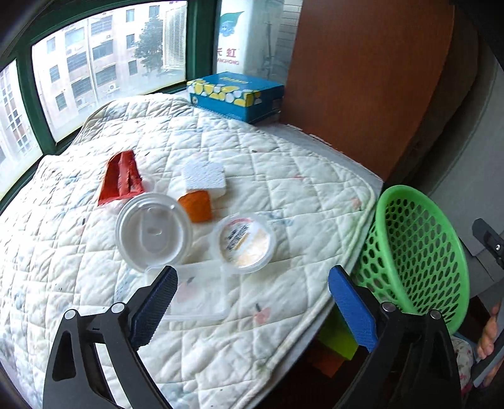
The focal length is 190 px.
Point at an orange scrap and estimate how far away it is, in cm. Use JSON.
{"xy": [195, 206], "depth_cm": 23.6}
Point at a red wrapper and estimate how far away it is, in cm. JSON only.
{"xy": [121, 179], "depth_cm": 24.0}
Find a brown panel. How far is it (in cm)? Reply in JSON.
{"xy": [362, 79], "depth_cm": 25.3}
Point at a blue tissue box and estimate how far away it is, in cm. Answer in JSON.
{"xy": [236, 94], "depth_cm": 36.4}
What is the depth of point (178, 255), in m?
0.20
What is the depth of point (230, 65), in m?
0.76
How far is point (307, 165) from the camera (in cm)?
33.9
